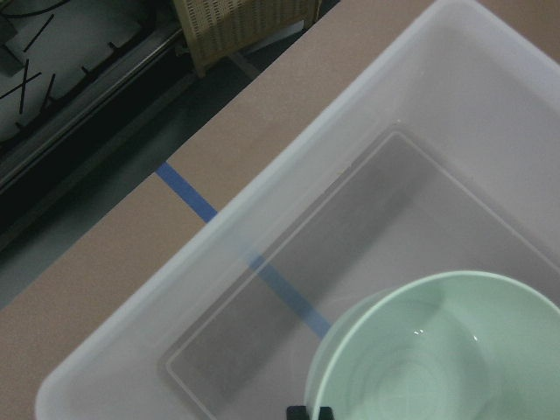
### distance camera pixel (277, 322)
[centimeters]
24.2

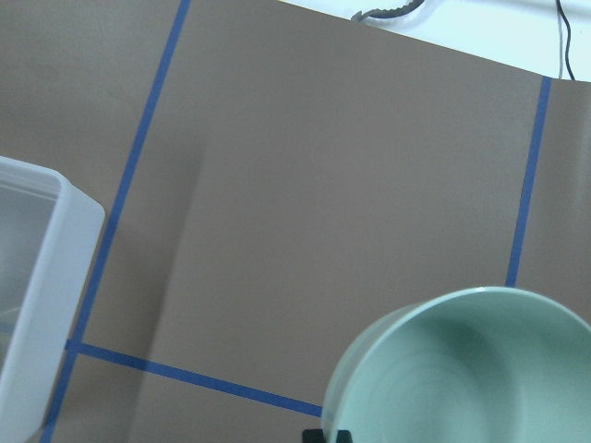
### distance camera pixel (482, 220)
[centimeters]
44.6

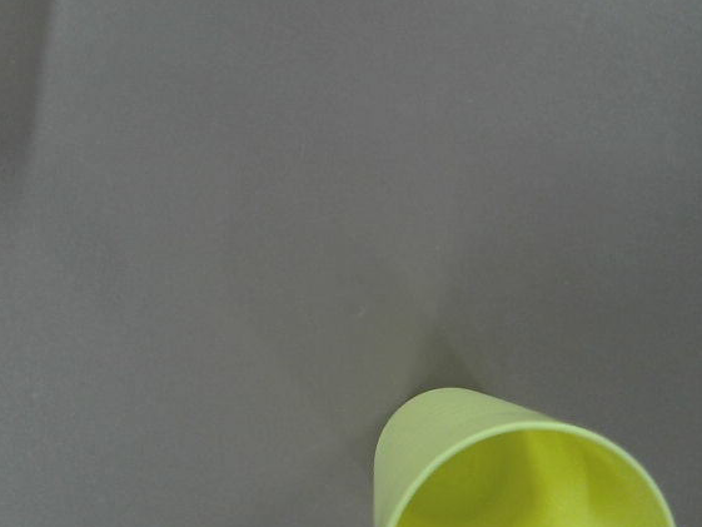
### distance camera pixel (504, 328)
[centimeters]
22.6

